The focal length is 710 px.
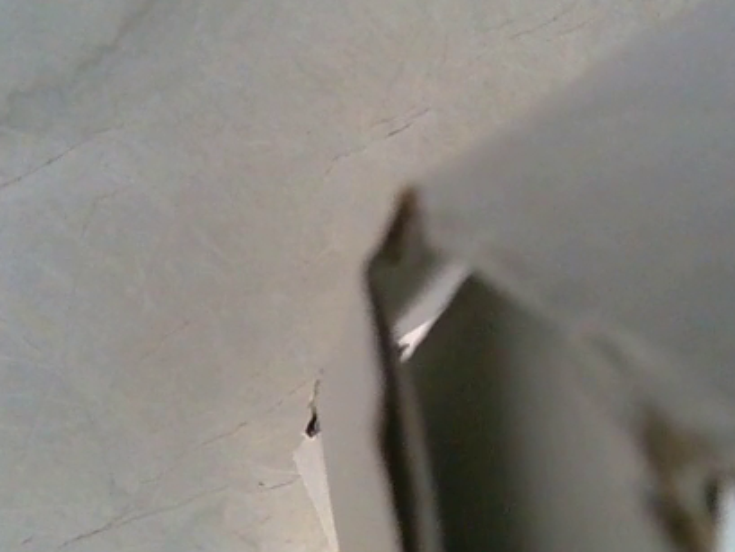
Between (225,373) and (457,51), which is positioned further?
(457,51)

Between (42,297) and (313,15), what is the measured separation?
11.1 centimetres

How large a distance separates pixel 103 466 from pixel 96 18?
12.2cm

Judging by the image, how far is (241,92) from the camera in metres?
0.21

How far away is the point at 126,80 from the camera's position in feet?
0.64

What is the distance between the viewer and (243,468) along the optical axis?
0.691 ft

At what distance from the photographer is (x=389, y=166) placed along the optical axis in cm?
22.3

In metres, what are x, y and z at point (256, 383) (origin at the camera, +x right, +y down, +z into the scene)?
(-0.034, 0.033, 0.211)

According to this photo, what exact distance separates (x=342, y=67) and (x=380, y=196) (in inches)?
1.56

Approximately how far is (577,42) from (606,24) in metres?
0.01

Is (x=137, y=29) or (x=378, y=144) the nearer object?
(x=137, y=29)

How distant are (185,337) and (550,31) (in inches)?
6.08

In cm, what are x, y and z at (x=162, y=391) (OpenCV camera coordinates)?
(-5.9, 3.3, 20.2)

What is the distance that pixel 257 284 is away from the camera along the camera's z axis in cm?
21.0

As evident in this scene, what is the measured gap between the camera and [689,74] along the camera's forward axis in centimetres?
26.8

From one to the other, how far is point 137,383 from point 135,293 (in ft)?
0.08

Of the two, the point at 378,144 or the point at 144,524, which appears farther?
the point at 378,144

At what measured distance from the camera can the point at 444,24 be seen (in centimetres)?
22.7

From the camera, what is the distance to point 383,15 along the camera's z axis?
22.0 cm

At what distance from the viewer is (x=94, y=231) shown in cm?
19.4

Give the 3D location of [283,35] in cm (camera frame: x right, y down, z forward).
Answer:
(-2.4, -6.9, 20.9)
